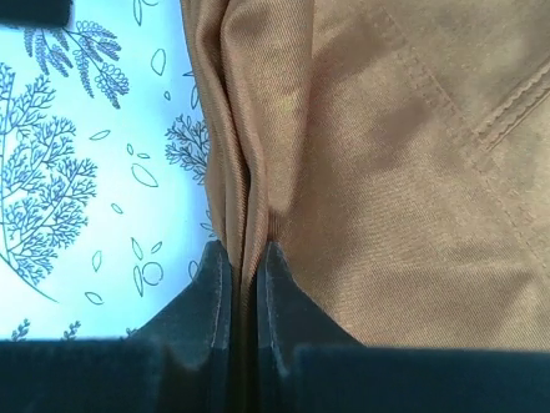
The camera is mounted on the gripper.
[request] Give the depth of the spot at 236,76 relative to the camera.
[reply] 13.6 cm
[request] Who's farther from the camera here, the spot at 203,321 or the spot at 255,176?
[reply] The spot at 255,176
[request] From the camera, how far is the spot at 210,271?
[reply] 11.7 cm
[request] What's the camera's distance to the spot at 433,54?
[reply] 15.5 cm
